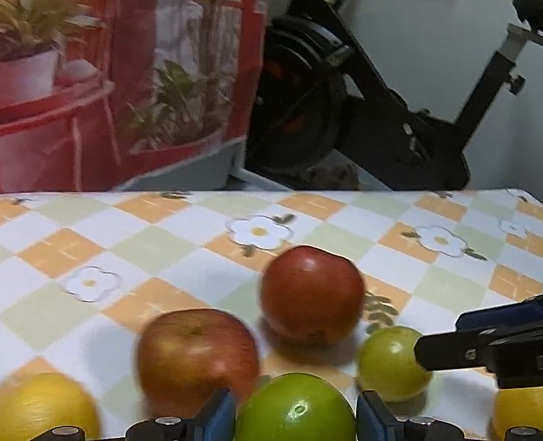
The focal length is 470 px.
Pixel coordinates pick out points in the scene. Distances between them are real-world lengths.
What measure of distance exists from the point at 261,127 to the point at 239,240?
1107 mm

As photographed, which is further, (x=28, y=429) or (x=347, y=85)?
(x=347, y=85)

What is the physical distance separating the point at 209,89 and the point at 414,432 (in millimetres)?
1173

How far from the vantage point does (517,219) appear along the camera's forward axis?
530 millimetres

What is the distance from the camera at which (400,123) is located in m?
1.054

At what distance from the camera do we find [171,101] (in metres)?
1.093

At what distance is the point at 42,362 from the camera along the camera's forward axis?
0.851 feet

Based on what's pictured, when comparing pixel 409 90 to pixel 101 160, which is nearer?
pixel 101 160

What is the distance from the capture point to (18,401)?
0.175 m

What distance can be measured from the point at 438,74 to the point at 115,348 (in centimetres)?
138.2

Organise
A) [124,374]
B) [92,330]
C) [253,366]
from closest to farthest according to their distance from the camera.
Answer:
[253,366] → [124,374] → [92,330]

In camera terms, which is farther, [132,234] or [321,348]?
[132,234]

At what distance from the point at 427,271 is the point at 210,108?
94.1 cm

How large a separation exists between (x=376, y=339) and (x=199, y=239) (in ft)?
0.625

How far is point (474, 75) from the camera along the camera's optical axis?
131.3 centimetres

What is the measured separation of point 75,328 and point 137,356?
0.305ft

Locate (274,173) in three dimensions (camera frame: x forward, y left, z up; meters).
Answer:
(1.518, -0.010, 0.153)

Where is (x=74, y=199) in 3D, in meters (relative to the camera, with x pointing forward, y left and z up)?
(0.440, 0.196, 0.026)

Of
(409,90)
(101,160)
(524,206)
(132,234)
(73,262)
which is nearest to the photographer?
(73,262)

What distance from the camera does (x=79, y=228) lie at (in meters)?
0.392

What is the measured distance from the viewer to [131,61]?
944 mm

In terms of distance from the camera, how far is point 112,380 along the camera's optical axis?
0.258 m

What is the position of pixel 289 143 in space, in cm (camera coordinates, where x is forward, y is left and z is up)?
(144.7, -5.6, 24.0)
